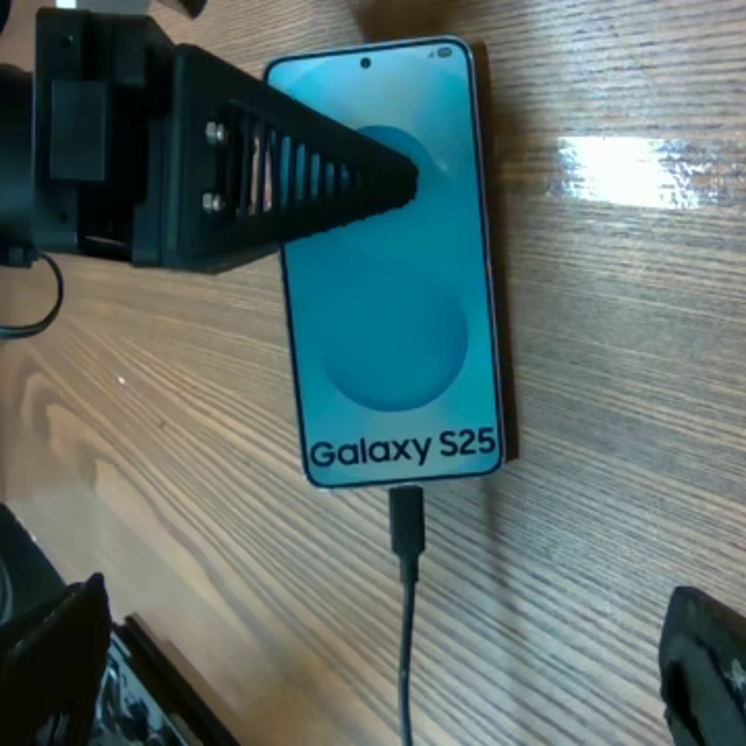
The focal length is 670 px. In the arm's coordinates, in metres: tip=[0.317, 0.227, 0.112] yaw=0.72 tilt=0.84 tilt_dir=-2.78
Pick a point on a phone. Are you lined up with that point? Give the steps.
Phone: pixel (388, 278)
Where the gripper would land, going straight down: (721, 452)
Gap right in the image ≈ -0.101 m
Gap up in the image ≈ 0.044 m
Image right, in the arm's axes = (cos(yaw), sin(yaw)) = (cos(0.72), sin(0.72)) = (0.752, 0.659)
Image up, in the arm's axes = (-sin(yaw), cos(yaw)) = (-0.659, 0.752)
Move = gap right × image right + gap up × image up = -0.101 × (0.752, 0.659) + 0.044 × (-0.659, 0.752) = (-0.105, -0.033) m
Target = tip + move = (0.317, 0.227) + (-0.105, -0.033) = (0.212, 0.194) m
Distance to move = √((-0.105)² + (-0.033)²) = 0.110 m
Lined up (within 0.02 m)? 0.110 ≥ 0.02, so no
